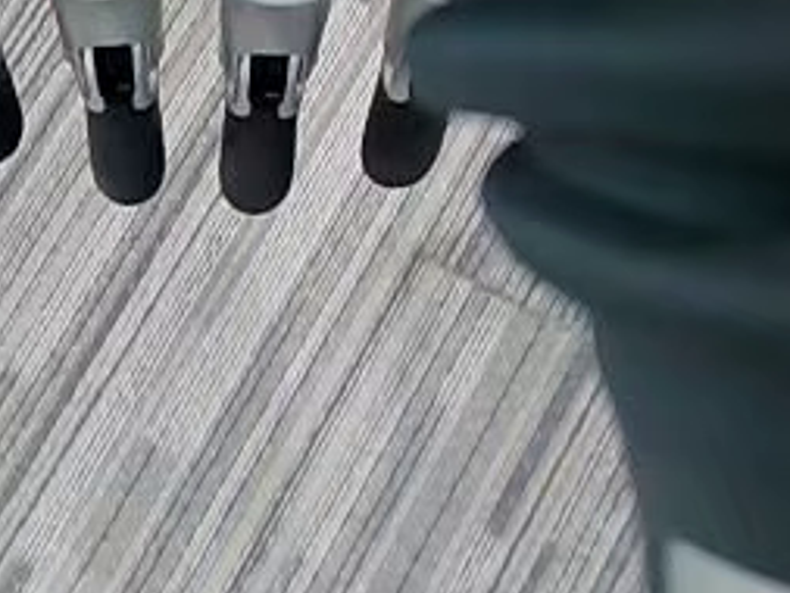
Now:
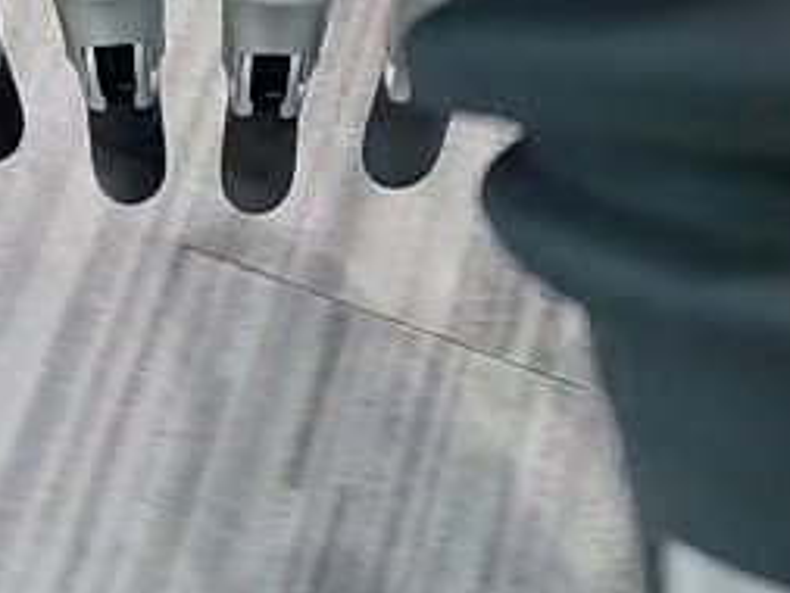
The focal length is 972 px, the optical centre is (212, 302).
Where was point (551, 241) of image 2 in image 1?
on the gripper
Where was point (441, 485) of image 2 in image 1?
hidden
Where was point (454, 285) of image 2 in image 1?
hidden
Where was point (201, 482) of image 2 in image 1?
[390, 510]
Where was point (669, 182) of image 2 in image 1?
on the gripper
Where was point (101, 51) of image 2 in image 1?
on the gripper
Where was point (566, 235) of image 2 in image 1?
on the gripper
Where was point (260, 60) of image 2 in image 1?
on the gripper
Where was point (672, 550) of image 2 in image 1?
on the gripper
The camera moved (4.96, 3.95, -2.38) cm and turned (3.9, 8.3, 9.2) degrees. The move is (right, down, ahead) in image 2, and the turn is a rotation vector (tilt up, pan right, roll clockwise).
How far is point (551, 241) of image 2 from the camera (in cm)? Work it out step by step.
In image 1: it moves with the camera, so can't triangulate
Depth ≈ 6.8 cm
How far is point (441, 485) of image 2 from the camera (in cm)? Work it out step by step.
In image 1: hidden, so can't triangulate
Depth ≈ 55.9 cm
